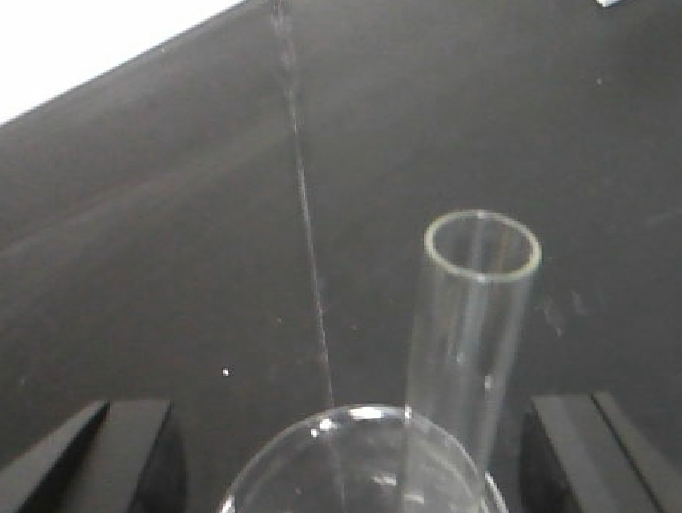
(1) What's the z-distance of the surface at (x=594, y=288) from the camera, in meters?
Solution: roughly 0.290 m
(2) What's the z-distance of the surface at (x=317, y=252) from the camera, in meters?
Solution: roughly 0.374 m
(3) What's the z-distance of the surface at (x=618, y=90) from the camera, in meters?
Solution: roughly 0.350 m
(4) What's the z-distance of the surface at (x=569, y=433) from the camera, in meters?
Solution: roughly 0.101 m
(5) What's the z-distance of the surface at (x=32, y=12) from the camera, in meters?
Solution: roughly 0.577 m
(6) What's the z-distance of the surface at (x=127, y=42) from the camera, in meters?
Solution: roughly 0.604 m
